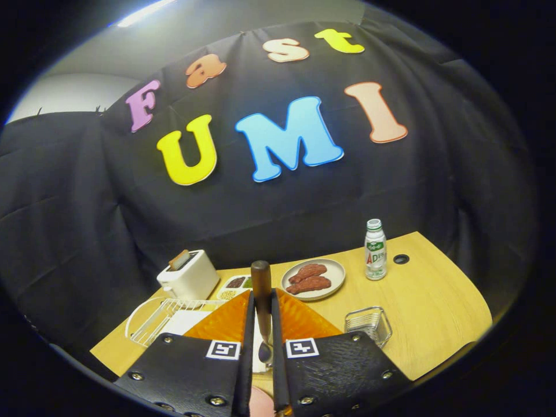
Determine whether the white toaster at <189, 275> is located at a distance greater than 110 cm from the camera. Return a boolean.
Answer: false
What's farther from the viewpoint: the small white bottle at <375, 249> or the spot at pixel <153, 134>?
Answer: The spot at pixel <153, 134> sits farther back.
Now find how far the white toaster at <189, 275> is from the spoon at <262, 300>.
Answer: Approximately 52.6 cm.
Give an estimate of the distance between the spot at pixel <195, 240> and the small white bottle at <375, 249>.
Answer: I'd say 75.8 cm.
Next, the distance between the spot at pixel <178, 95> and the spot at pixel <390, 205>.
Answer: It's about 115.8 cm.
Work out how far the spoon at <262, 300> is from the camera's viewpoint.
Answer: Approximately 12.2 cm.
